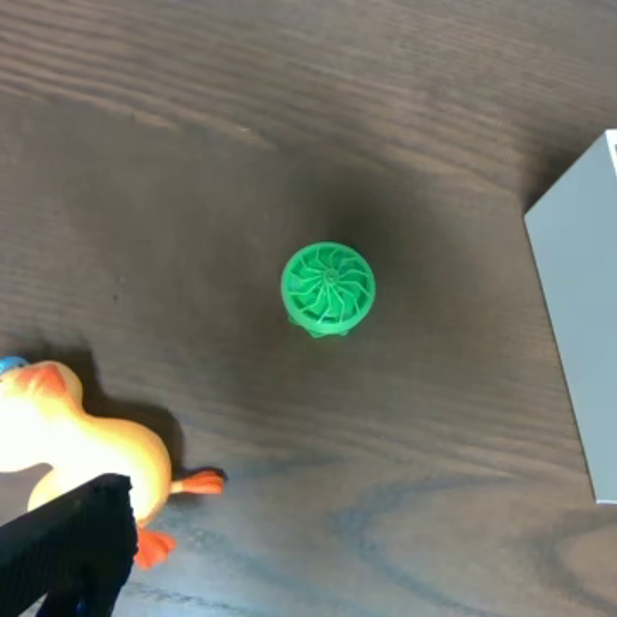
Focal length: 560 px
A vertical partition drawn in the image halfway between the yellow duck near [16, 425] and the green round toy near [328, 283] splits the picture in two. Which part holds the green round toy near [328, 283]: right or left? Right
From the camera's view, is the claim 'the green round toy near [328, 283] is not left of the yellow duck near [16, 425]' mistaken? No
